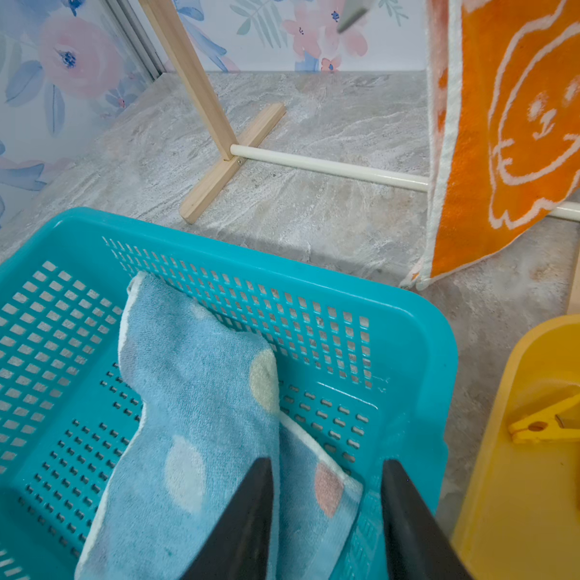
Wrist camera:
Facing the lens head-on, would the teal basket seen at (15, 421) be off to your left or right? Right.
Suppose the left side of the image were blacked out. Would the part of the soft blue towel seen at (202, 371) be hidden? Yes.
